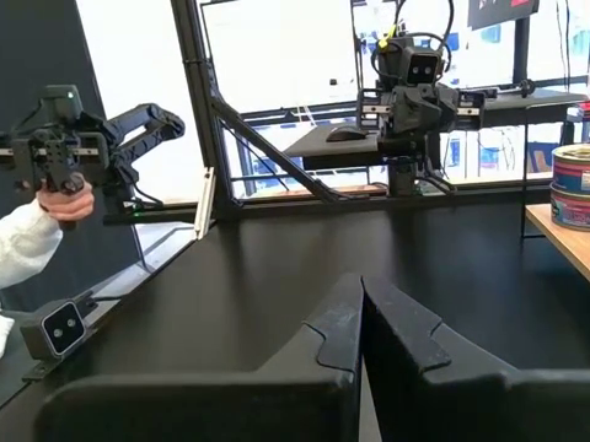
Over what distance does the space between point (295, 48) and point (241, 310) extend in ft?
6.32

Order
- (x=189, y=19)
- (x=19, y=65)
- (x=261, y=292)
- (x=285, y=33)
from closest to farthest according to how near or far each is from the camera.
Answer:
(x=261, y=292) → (x=189, y=19) → (x=19, y=65) → (x=285, y=33)

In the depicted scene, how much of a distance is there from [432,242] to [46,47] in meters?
1.48

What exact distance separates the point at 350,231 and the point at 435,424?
605mm

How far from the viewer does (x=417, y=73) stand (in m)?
0.54

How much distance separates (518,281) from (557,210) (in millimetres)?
103

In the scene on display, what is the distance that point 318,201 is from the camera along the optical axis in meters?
0.78

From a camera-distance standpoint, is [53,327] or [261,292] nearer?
[53,327]

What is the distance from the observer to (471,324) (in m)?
0.37

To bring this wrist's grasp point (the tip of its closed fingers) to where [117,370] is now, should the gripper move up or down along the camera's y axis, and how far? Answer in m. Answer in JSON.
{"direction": "down", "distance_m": 0.124}

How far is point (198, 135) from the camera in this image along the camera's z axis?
2.565 feet

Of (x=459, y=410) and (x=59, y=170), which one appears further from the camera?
(x=59, y=170)

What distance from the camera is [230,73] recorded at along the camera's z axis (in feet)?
7.24

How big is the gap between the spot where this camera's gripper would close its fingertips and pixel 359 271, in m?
0.41

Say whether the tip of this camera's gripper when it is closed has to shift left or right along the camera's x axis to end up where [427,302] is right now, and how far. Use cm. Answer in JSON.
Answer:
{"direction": "right", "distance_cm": 12.3}

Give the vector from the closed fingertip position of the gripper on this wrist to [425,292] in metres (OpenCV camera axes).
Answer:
(0.128, 0.062, 0.329)

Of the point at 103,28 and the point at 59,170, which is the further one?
the point at 103,28

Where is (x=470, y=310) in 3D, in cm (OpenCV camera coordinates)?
(17.8, 9.1, 39.2)

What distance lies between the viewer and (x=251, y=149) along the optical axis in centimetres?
79.0

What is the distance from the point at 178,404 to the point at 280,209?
2.479 feet

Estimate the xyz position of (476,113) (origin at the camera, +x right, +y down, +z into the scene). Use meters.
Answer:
(0.257, -0.152, 0.544)

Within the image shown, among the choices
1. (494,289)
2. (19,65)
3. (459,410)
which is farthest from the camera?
(19,65)

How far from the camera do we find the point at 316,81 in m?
2.16

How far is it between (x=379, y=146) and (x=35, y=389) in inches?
22.52

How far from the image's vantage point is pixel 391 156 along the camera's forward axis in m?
0.69

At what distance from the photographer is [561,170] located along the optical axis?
1.410ft

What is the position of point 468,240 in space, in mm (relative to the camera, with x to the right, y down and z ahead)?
(248, 27, 550)
